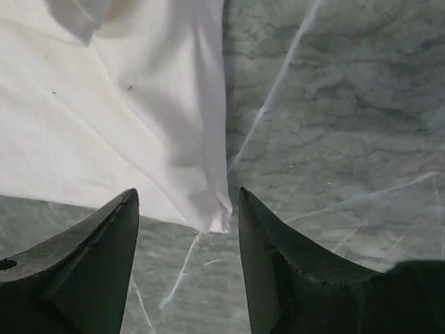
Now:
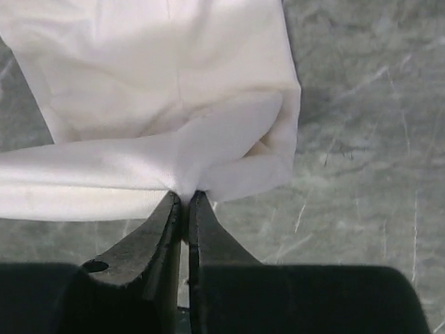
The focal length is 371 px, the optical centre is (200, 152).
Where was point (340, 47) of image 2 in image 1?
[367, 136]
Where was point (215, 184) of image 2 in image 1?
moved
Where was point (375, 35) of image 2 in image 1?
[426, 128]
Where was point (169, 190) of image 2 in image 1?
moved
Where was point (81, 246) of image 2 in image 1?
hidden
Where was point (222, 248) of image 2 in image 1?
on the gripper
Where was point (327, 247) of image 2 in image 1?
out of view
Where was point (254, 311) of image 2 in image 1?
on the gripper
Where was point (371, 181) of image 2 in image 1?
hidden
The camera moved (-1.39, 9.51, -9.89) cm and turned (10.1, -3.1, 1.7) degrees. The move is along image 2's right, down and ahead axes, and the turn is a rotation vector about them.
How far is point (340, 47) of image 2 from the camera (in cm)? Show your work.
Same point in image 1: (367, 136)
Lens distortion: small
Corrected for the turn = (367, 136) rotated by (-10.1, 3.1, -1.7) degrees = (393, 197)
Disparity in y = 197 - 47 = 150 px
Pixels from centre = 197 - 152 = 45 px
Depth = (focal length * move down - pixels from centre * move ahead) / disparity = (371 * 9.51 - 45 * (-9.89)) / 150 = (3528.21 - (-445.05)) / 150 = 3973.26 / 150 = 26.5 cm
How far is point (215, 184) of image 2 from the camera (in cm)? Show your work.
Same point in image 1: it moved, so can't triangulate
Estimated depth ~ 16.2 cm
